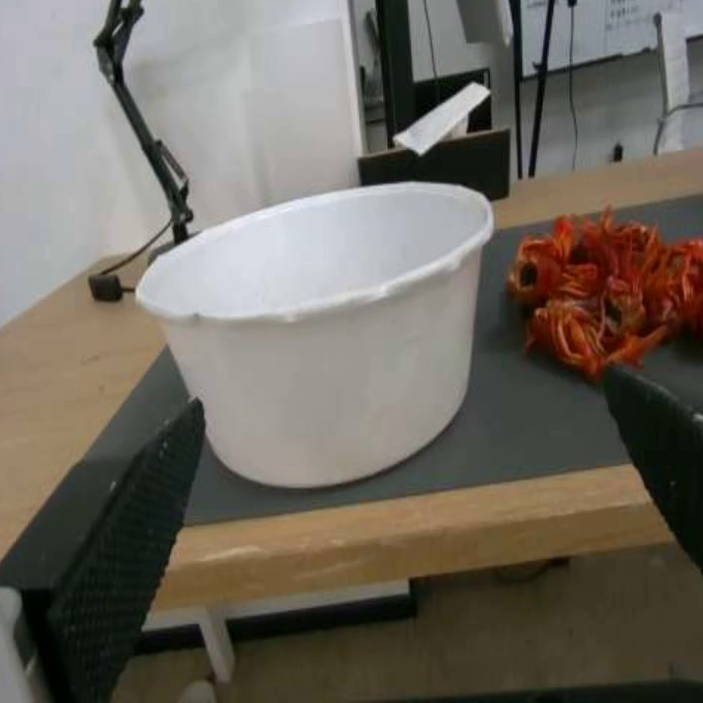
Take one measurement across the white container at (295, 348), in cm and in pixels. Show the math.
Actual size ≈ 16.7 cm
Edge pixels: (186, 382), (476, 293)
Size in the image = sqrt((476 - 186)^2 + (382 - 293)^2) = 303 px
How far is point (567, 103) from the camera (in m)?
2.786
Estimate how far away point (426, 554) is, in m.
0.246
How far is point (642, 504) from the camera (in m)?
0.236
